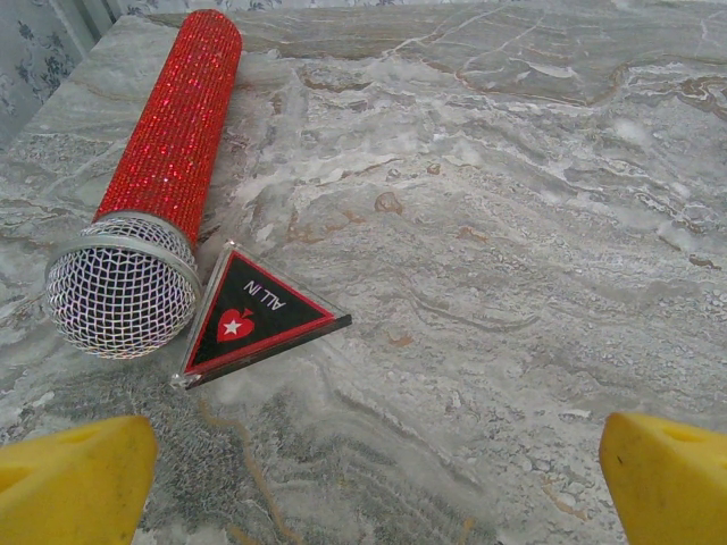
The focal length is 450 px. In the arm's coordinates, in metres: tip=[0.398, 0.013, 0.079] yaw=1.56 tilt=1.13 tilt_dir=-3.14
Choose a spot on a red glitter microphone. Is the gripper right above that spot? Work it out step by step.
Red glitter microphone: at (170, 125)
Going straight down, the gripper lands at: (384, 506)
Gap right in the picture ≈ -0.095 m
Gap up in the picture ≈ 0.151 m
Picture right, in the arm's axes = (cos(yaw), sin(yaw)) = (cos(1.56), sin(1.56)) = (0.011, 1.000)
Picture up, in the arm's axes = (-sin(yaw), cos(yaw)) = (-1.000, 0.011)
Move = gap right * picture right + gap up * picture up = -0.095 * (0.011, 1.000) + 0.151 * (-1.000, 0.011) = (-0.152, -0.093) m
New position = tip + move = (0.398, 0.013) + (-0.152, -0.093) = (0.246, -0.080) m
Length of the move = sqrt((-0.152)^2 + (-0.093)^2) = 0.178 m
Lined up (within 0.02 m)? 0.178 >= 0.02, so no
